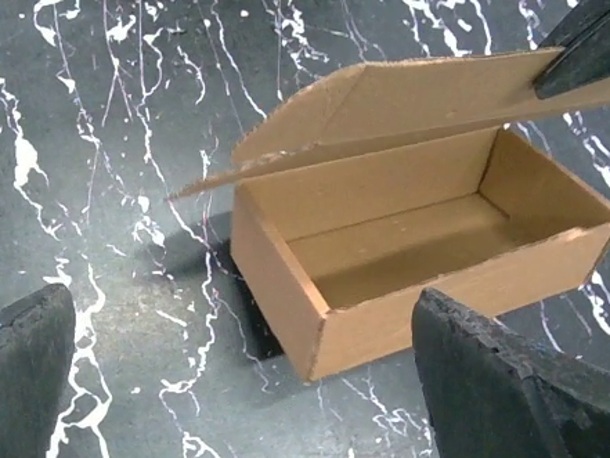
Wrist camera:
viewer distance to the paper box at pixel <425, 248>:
0.358 metres
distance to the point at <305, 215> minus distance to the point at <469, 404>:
0.229 metres
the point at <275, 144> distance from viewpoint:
0.212 metres
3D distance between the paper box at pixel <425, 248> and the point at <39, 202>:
0.220 metres
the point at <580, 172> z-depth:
0.442 metres
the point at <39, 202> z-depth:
0.312 metres
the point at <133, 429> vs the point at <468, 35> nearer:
The point at <133, 429>
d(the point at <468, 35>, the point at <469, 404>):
0.384 metres
